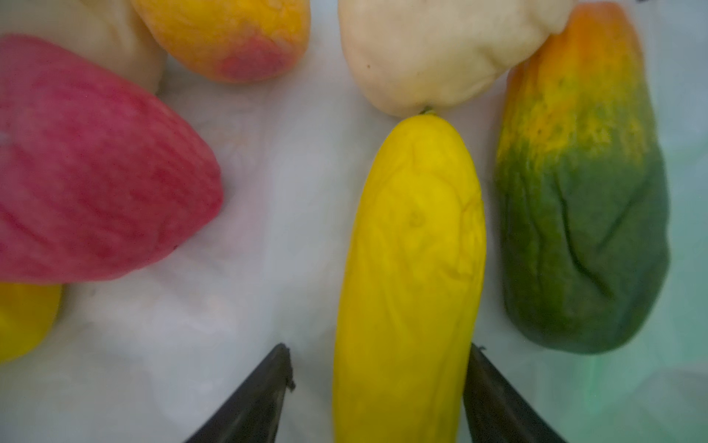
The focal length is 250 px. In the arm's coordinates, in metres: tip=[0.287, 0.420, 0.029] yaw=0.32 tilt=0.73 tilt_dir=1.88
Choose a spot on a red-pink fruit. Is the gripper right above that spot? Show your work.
Red-pink fruit: at (96, 172)
Spot straight below the gripper: (370, 346)
Error right in the image ≈ -0.073 m
Error up in the image ≈ 0.052 m
Image right, in the arm's axes = (cos(yaw), sin(yaw)) = (cos(0.32), sin(0.32)) = (0.949, 0.315)
Image up, in the arm's axes = (-sin(yaw), cos(yaw)) = (-0.315, 0.949)
Move = error right × image right + error up × image up = -0.073 × (0.949, 0.315) + 0.052 × (-0.315, 0.949) = (-0.086, 0.026) m
Goal = tip + move = (0.287, 0.420) + (-0.086, 0.026) = (0.201, 0.446) m
Distance to move = √((-0.086)² + 0.026²) = 0.090 m
Lined up (within 0.02 m)? 0.090 ≥ 0.02, so no
